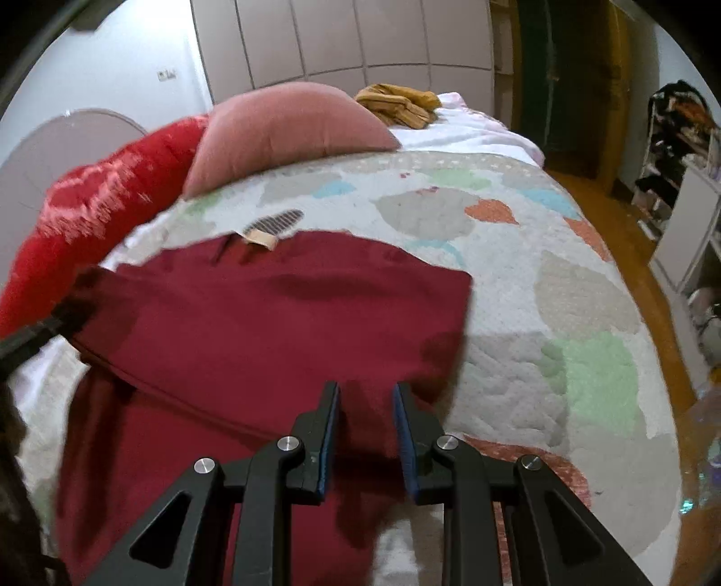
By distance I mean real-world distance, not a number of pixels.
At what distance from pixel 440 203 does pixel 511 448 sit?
0.873 feet

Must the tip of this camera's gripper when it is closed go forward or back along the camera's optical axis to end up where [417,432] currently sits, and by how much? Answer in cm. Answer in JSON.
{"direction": "back", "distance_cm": 4.3}

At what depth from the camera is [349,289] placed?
7.83 inches

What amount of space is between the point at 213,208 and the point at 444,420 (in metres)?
0.461

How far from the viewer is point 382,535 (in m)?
0.113

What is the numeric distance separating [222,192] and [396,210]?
0.330 meters

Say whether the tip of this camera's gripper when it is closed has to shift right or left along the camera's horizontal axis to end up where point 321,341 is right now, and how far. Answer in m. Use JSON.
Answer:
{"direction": "left", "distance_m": 0.027}

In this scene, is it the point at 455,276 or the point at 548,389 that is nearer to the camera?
the point at 548,389

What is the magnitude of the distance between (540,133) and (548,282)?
300.3 cm

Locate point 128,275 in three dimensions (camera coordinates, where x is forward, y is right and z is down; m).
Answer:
(0.240, -0.279, -0.053)

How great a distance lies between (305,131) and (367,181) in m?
0.182

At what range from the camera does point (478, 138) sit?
1.625 feet

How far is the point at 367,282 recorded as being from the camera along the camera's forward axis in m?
0.199

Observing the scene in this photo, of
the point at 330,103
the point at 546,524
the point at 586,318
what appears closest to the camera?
the point at 546,524

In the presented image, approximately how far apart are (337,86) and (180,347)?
2.073 m

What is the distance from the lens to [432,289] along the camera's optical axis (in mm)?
192

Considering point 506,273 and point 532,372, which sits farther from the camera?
point 506,273

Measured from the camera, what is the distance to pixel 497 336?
0.180m

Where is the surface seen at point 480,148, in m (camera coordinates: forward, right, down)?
(0.455, 0.241, -0.353)

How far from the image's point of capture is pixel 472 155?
41.9 cm

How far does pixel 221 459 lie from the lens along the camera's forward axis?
0.140m

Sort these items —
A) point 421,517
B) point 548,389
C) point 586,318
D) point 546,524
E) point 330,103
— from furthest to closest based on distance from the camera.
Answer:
point 330,103 > point 586,318 > point 548,389 > point 421,517 > point 546,524

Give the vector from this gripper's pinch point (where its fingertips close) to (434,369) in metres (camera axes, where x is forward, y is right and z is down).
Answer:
(0.027, 0.041, -0.008)

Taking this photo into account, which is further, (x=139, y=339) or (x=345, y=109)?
(x=345, y=109)

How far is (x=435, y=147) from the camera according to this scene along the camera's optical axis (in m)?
0.468

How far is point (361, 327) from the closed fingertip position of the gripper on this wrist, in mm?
59

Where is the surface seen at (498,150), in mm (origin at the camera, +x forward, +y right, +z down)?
(447, 280, -350)
